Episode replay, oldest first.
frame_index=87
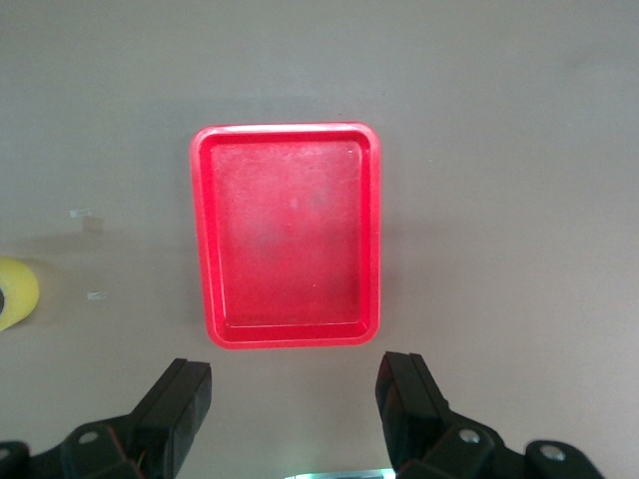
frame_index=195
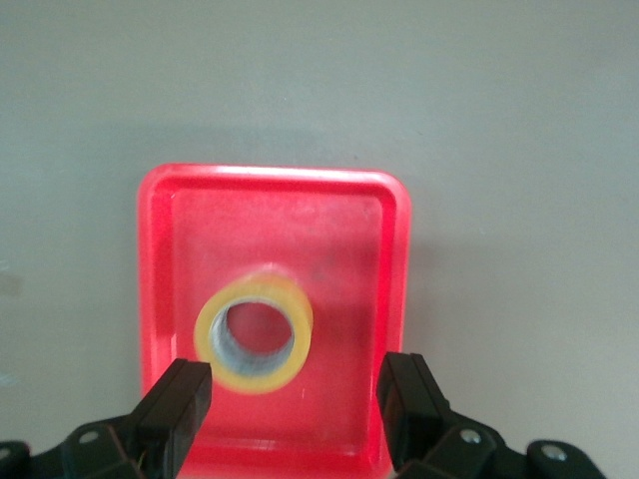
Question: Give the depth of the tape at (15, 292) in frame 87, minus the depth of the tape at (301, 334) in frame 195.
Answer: 18.0 centimetres

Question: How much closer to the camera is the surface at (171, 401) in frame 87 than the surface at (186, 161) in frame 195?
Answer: 21.8 centimetres

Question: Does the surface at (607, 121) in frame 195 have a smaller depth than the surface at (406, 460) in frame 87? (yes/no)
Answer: no

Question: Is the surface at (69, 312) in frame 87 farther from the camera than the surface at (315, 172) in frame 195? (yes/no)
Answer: yes

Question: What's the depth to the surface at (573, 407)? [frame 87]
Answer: roughly 66.7 centimetres

